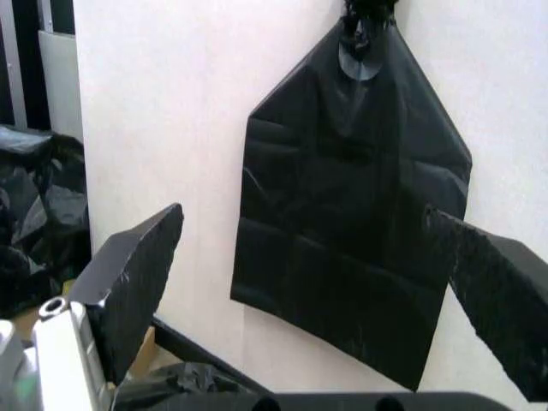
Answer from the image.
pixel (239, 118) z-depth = 46.5 centimetres.
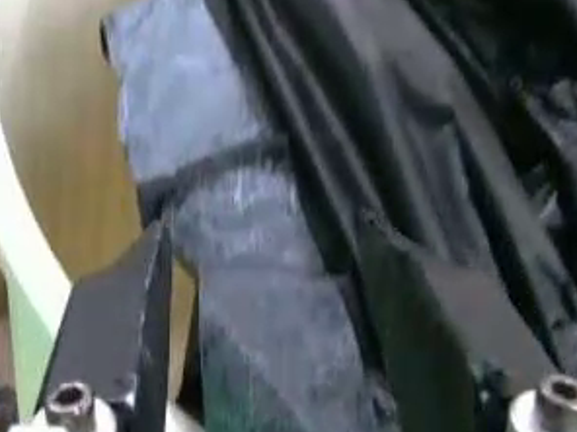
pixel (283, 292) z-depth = 16.9 centimetres.
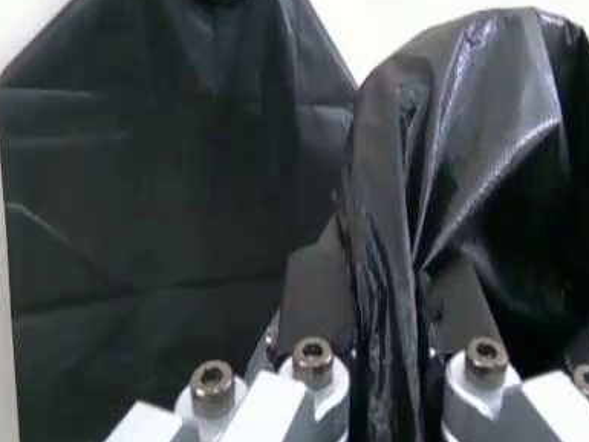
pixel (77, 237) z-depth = 38.9 centimetres.
